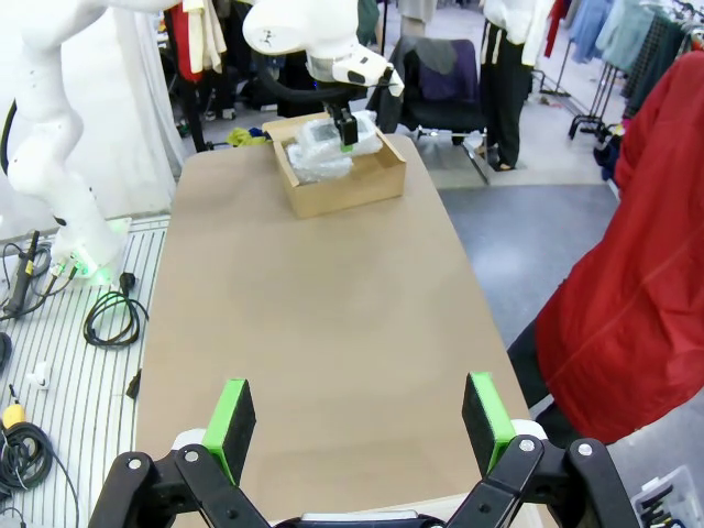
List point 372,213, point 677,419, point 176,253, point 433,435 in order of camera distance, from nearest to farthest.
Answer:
point 433,435
point 176,253
point 372,213
point 677,419

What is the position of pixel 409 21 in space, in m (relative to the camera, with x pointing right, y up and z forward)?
(0.369, 1.613, 2.201)

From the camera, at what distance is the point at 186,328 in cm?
64.0

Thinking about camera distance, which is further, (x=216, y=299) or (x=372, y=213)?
(x=372, y=213)

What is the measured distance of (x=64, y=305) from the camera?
32.10 inches

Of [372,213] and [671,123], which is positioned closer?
[671,123]

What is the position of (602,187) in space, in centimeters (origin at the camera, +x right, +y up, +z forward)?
(182.6, 62.4, 248.5)

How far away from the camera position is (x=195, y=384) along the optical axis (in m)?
0.574

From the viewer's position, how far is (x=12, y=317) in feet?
2.452

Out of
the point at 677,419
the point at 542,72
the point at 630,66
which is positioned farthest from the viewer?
the point at 542,72

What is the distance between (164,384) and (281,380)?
0.627ft

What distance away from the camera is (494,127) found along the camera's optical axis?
2.363 m

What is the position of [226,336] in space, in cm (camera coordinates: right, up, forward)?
(-20.8, -10.4, 63.3)

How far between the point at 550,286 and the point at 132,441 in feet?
6.355

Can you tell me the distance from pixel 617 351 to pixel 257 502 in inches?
23.04

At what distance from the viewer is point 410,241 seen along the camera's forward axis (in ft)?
2.545

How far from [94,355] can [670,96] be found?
1153mm

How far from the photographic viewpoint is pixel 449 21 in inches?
151.03

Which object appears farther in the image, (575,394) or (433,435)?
(575,394)

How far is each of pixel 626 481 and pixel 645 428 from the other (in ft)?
0.942

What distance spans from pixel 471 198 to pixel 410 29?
1.176 meters

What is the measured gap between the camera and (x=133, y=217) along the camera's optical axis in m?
2.012

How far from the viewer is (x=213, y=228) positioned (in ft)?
2.611
